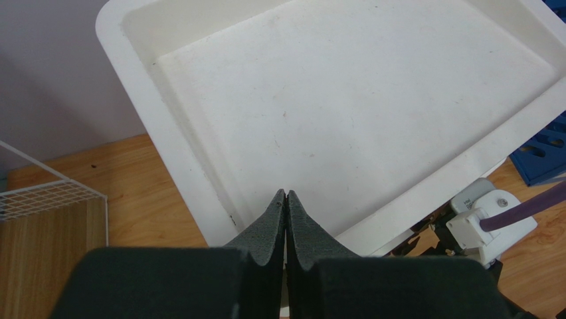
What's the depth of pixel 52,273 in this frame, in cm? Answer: 34.8 cm
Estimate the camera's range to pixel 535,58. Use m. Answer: 0.206 m
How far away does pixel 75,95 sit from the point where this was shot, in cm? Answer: 34.3 cm
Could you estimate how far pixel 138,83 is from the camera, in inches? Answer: 6.4 in
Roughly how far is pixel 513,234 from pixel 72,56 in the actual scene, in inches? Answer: 16.6 in
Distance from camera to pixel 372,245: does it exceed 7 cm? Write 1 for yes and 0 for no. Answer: 1
